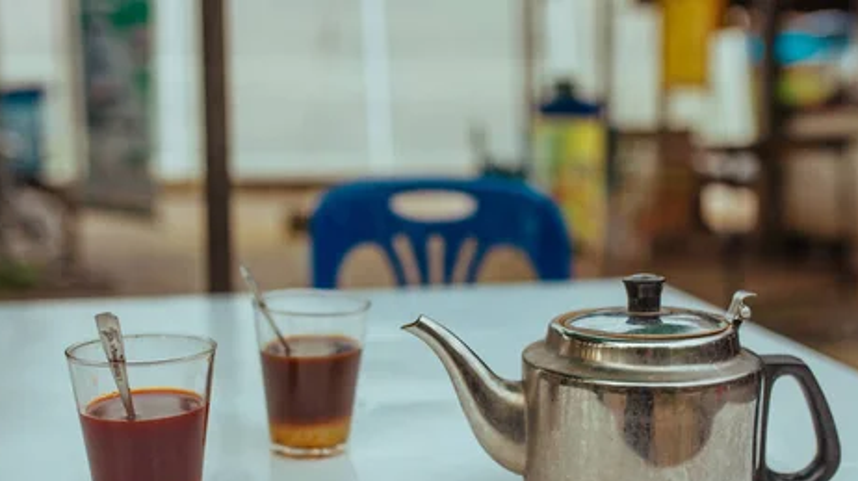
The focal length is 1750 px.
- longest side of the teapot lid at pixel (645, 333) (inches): 4
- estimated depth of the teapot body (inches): 35
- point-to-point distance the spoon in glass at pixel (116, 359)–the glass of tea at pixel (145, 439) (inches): 2
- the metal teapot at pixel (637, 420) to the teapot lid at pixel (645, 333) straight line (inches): 2
